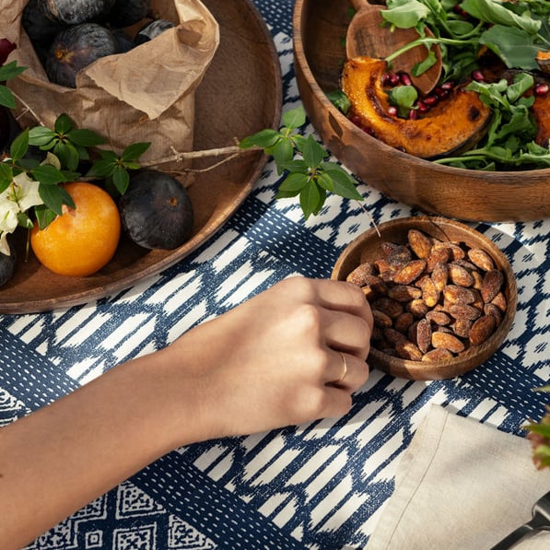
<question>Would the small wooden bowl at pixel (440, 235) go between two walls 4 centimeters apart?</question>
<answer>Nope.</answer>
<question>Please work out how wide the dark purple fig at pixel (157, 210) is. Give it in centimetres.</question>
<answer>5.1</answer>
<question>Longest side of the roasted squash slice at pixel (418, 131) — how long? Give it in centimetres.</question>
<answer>9.2</answer>
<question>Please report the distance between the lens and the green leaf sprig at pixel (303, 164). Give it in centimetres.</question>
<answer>94.3</answer>
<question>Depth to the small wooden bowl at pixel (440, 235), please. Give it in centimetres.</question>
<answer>96.2</answer>
